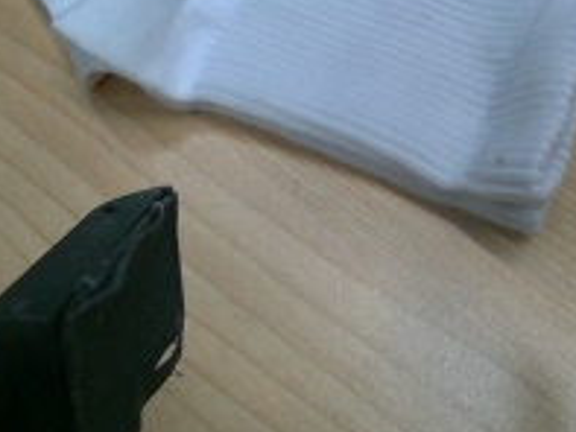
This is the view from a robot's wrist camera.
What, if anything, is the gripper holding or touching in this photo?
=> Nothing that is visible.
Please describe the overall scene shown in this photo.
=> A pale, ribbed piece of fabric lies folded across the upper part of a light wooden surface. A dark gripper finger extends into view from the lower left. Bare wood with visible grain separates the two.
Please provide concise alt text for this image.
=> Dark gripper finger near folded, ribbed white fabric on wood
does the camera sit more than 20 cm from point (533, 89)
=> No.
